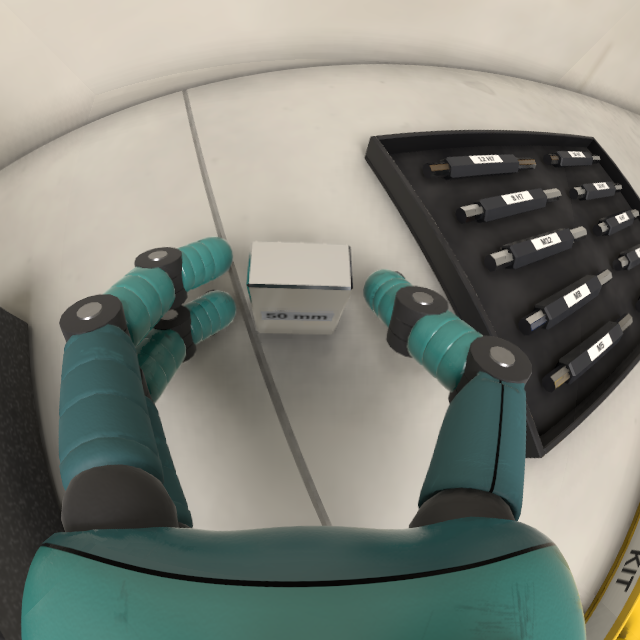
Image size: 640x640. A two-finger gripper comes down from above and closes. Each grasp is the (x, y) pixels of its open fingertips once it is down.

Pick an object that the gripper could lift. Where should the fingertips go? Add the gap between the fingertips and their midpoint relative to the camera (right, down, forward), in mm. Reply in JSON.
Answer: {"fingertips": [[204, 317], [387, 290]], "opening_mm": 79, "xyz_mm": [-9, -7, 137]}

